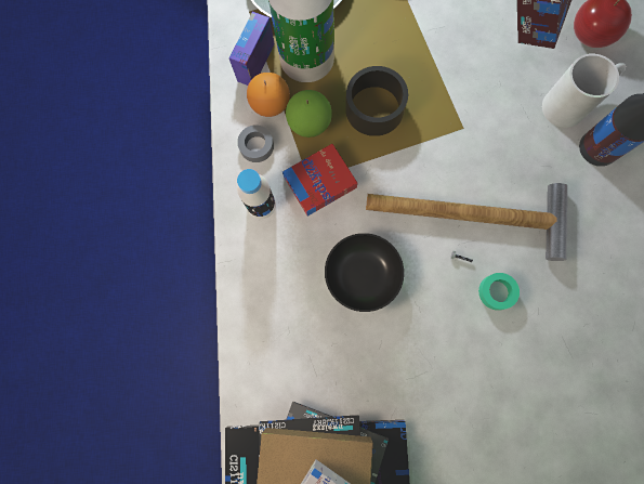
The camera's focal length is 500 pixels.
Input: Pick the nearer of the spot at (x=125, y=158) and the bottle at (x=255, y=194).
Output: bottle at (x=255, y=194)
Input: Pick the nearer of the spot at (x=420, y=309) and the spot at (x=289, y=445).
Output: spot at (x=289, y=445)
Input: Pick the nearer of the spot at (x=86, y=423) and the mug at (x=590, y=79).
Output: mug at (x=590, y=79)
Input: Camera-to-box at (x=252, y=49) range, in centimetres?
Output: 73
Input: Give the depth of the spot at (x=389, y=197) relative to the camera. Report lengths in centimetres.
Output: 73
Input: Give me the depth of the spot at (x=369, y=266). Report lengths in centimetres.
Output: 73
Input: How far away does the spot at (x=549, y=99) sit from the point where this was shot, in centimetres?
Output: 75
